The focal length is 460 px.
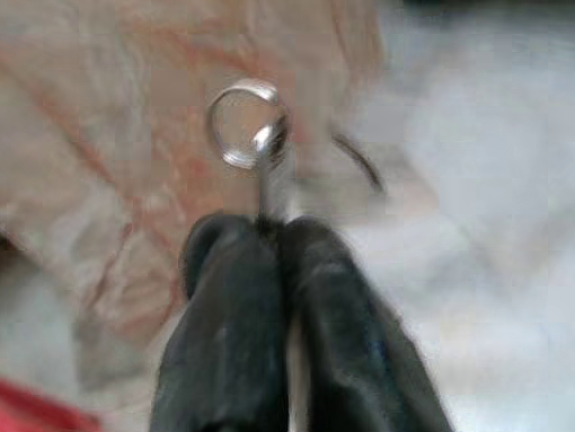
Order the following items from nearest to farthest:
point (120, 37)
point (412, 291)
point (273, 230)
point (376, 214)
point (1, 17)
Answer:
point (273, 230) → point (1, 17) → point (120, 37) → point (412, 291) → point (376, 214)

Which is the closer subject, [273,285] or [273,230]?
[273,285]

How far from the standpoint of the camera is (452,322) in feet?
2.850

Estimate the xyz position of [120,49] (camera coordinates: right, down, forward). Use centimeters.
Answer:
(-21.8, -21.7, 58.1)

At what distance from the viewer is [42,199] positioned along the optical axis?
21.54 inches

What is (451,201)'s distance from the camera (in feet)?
3.478

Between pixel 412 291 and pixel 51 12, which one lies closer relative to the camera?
pixel 51 12

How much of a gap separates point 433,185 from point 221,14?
0.651 meters

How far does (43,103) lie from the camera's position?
52.2cm

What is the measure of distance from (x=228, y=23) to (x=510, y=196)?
2.312 ft

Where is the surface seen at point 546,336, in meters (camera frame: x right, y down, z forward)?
(0.444, 0.208, 0.810)

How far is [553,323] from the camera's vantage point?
2.698 ft

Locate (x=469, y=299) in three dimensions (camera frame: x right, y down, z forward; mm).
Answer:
(344, 158, 889)

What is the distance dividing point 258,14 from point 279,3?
5.5 cm

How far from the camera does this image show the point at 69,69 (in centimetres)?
53.6

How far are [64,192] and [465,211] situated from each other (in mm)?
817

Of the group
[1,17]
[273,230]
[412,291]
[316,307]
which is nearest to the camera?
[316,307]

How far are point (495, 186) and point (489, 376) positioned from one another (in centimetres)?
44.6

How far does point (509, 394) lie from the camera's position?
76.2 centimetres

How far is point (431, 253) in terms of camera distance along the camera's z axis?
981 millimetres

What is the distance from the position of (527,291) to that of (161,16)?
2.574 ft

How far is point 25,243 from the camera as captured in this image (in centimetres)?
54.3
